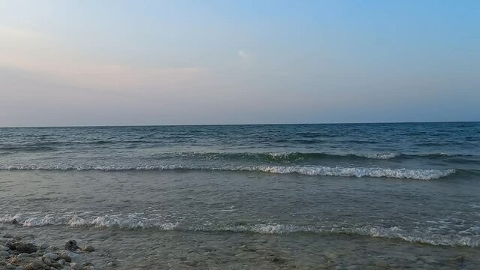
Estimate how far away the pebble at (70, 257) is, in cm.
649.2
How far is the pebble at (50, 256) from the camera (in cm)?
632.4
